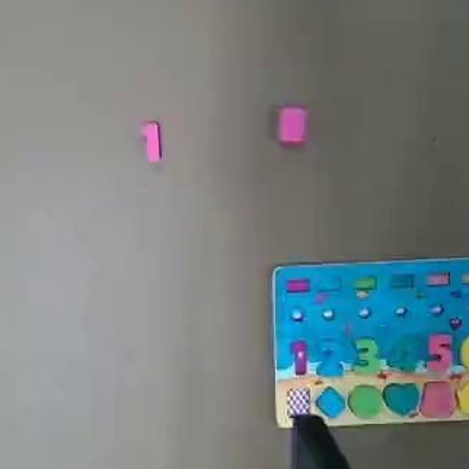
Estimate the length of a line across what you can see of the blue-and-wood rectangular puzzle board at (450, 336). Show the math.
Physical size ~ 17.8 cm
Edge pixels: (447, 260), (454, 420)
Apparent size = sqrt((454 - 447)**2 + (420 - 260)**2) = 160 px
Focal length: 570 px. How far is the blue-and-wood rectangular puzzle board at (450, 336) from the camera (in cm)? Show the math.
Distance from the camera = focal length * physical size / apparent size = 570 * 17.8 / 160 = 63.4 cm
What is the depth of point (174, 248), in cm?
59.7
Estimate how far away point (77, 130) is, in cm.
58.2
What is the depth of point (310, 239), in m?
0.592
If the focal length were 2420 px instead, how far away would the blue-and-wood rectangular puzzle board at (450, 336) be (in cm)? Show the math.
Distance from the camera = focal length * physical size / apparent size = 2420 * 17.8 / 160 = 269.2 cm
